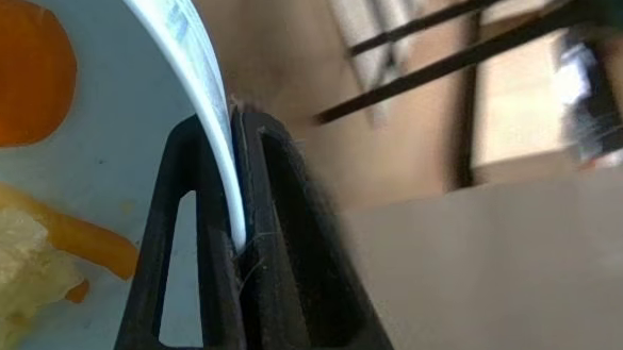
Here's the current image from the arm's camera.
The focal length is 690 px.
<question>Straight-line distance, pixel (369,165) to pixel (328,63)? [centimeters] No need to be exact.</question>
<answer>My estimate is 31 centimeters.</answer>
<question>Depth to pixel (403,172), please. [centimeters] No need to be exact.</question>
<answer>About 217 centimeters from the camera.</answer>
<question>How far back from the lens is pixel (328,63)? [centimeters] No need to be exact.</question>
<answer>I'd estimate 177 centimeters.</answer>
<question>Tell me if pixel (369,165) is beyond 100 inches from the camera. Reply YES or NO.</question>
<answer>NO.</answer>
